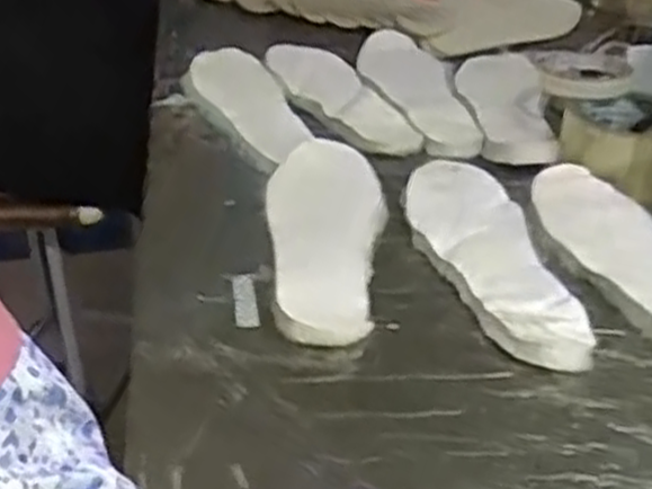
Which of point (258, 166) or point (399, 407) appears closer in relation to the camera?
point (399, 407)

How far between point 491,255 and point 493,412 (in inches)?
6.48

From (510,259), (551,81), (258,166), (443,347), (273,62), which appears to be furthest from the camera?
(273,62)

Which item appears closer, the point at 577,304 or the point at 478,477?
the point at 478,477

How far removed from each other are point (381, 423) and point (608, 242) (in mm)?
305

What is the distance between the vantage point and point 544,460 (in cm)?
51.7

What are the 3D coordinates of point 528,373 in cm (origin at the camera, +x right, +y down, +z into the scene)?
(13.1, 8.3, 57.7)

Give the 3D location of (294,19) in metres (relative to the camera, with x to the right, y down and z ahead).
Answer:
(-0.039, -0.279, 1.107)

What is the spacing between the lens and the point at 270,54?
97.4cm

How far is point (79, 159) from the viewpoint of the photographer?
3.493ft

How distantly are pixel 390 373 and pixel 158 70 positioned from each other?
48.4 cm

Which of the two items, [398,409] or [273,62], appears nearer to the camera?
[398,409]

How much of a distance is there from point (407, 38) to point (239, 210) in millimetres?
380

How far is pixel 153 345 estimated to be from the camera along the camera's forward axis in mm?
576

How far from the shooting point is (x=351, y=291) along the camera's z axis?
62.9 centimetres

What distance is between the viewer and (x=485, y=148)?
2.580ft

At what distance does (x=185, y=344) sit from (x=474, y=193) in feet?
0.935

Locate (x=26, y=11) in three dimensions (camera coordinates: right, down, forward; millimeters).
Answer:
(-340, -264, 1011)

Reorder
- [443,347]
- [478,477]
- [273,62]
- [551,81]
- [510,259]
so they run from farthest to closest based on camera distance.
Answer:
[273,62], [551,81], [510,259], [443,347], [478,477]

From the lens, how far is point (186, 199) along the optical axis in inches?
29.79

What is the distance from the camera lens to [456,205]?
0.723 m

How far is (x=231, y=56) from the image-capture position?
0.939 meters

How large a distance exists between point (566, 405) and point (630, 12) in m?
0.656
